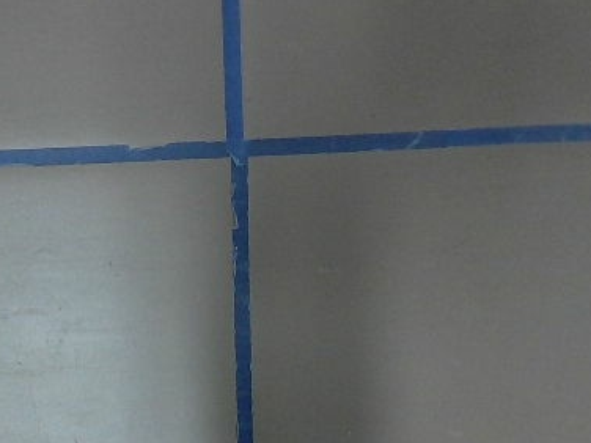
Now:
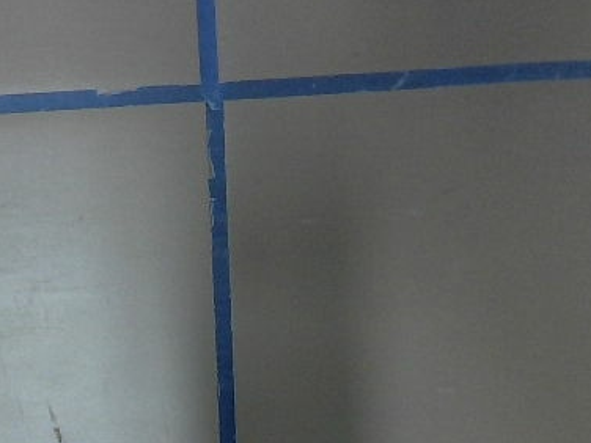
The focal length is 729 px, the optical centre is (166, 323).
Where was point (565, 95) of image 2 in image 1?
[570, 156]
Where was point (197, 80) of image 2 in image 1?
[223, 138]
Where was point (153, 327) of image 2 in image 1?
[176, 368]
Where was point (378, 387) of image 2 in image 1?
[390, 428]
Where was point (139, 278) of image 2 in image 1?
[164, 322]
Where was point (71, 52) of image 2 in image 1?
[105, 110]
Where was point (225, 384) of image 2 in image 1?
[244, 423]
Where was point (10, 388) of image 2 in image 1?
[39, 424]
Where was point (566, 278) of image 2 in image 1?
[571, 328]
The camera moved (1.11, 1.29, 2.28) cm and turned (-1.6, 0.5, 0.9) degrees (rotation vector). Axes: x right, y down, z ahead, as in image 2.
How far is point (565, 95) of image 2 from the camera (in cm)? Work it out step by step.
In image 1: (570, 156)
Lens distortion: small
Corrected for the turn = (570, 156) rotated by (1.6, -0.5, -0.9) degrees = (562, 129)
Shift in y = 129 - 95 = 34 px
Pixels from centre = 129 - 323 = -194 px
Depth = (focal length * move down - pixels from centre * move ahead) / shift = (729 * 1.29 - (-194) * 2.28) / 34 = (940.41 - (-442.32)) / 34 = 1382.73 / 34 = 40.7 cm
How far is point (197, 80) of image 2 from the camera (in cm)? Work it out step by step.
In image 1: (223, 138)
Lens distortion: small
Corrected for the turn = (223, 138) rotated by (1.6, -0.5, -0.9) degrees = (214, 115)
Shift in y = 115 - 80 = 35 px
Pixels from centre = 115 - 323 = -208 px
Depth = (focal length * move down - pixels from centre * move ahead) / shift = (729 * 1.29 - (-208) * 2.28) / 35 = (940.41 - (-474.24)) / 35 = 1414.65 / 35 = 40.4 cm
